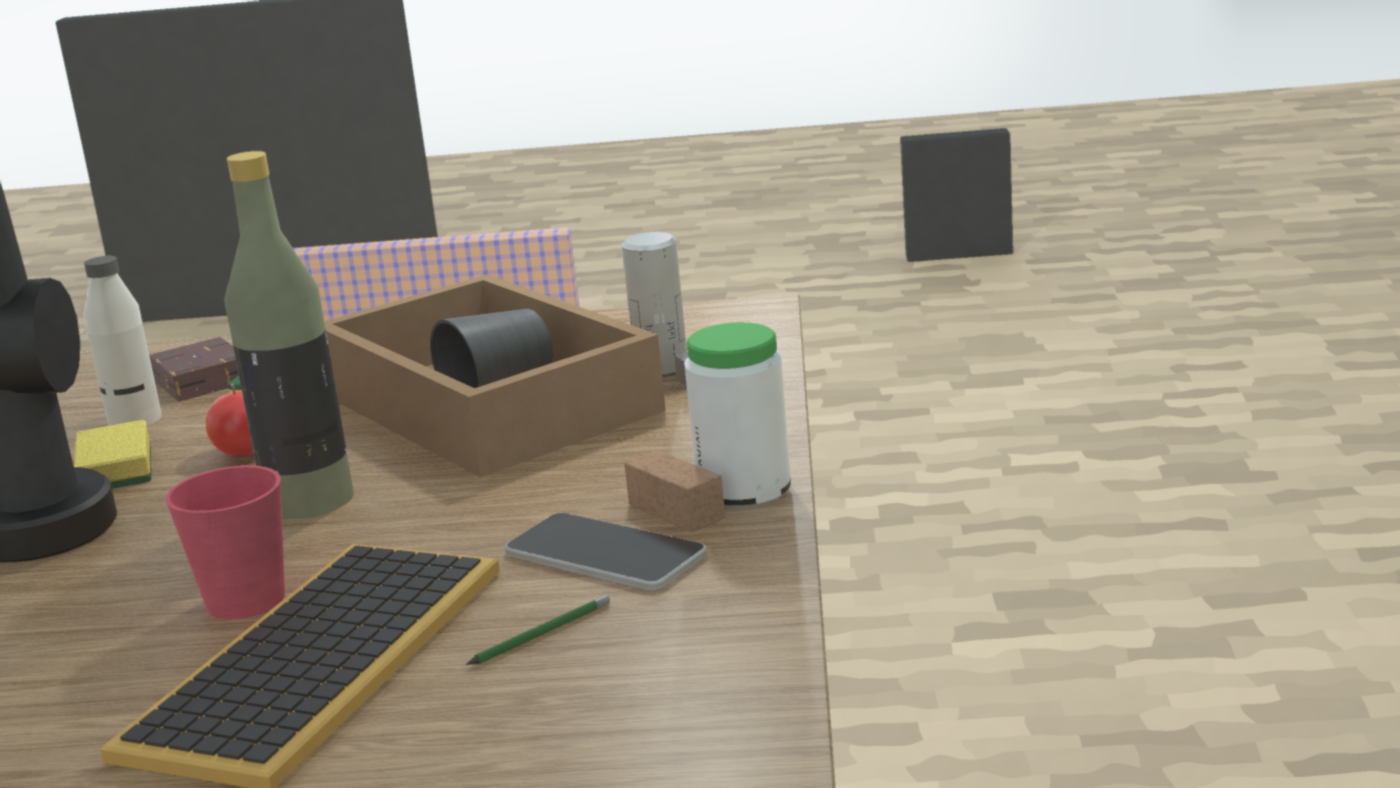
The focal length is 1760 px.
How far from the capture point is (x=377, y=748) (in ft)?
3.679

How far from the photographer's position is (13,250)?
139.2cm

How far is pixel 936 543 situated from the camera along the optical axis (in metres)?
2.986

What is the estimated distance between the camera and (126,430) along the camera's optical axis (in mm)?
1628

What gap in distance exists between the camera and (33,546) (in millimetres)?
1431

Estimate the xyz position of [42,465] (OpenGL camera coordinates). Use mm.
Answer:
(-539, -59, -1441)

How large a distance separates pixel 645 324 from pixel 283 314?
0.397 m

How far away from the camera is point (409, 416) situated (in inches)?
62.98

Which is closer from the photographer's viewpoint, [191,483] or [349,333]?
[191,483]

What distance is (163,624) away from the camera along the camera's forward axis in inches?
51.58

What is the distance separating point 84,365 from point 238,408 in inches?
16.00

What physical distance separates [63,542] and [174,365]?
377 millimetres

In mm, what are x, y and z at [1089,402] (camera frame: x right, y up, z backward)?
(778, -17, -3512)

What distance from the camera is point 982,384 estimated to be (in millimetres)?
3654

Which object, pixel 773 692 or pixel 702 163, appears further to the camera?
pixel 702 163

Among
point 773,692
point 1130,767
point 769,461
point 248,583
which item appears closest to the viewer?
point 773,692

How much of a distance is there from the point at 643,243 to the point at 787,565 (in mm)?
466
